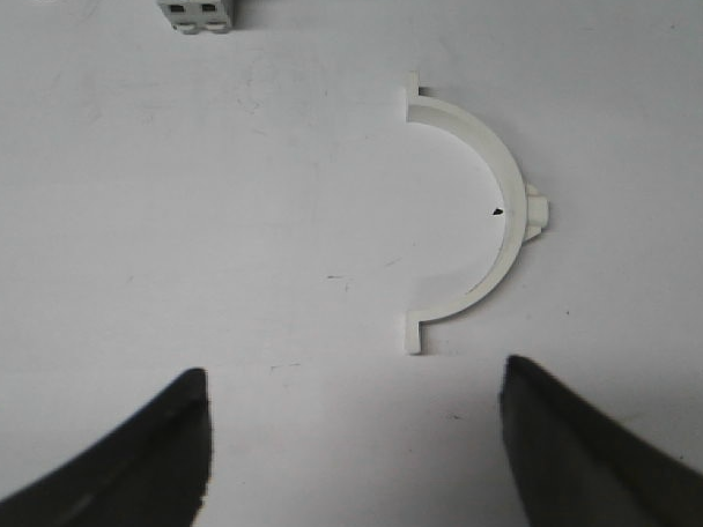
Seen from the camera, the surface at 269,186 lies at a depth of 31.8 cm.
In this image, the depth of the surface at 148,524 is roughly 8.3 cm.
The 3D distance between the surface at 237,511 and the surface at 377,455 comes to 7.3 cm.
The real-world distance between the surface at 145,143 and the surface at 471,223 is approximately 18.9 cm.
Relative to the camera, the surface at 237,511 sits at a depth of 28.3 cm.
From the viewpoint of this photo, the surface at 377,455 is 28.7 cm away.
